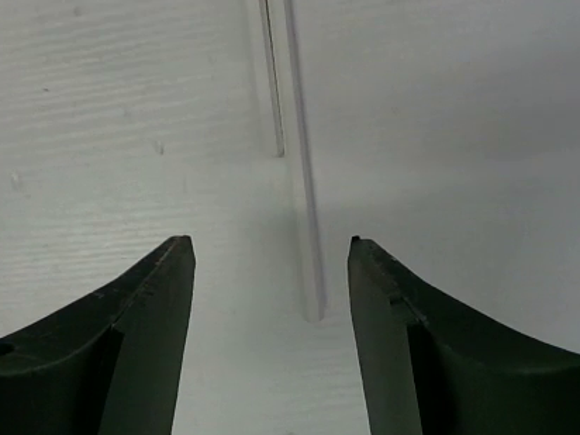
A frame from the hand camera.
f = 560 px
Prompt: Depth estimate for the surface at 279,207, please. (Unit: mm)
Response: 202 mm

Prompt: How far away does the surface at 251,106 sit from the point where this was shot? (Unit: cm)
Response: 18.8 cm

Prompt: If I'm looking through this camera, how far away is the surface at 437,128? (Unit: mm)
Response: 192 mm

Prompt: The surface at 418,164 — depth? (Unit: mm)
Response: 197 mm

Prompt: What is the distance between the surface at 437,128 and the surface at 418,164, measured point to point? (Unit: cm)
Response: 1.4 cm

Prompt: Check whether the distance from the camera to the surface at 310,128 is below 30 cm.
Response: Yes

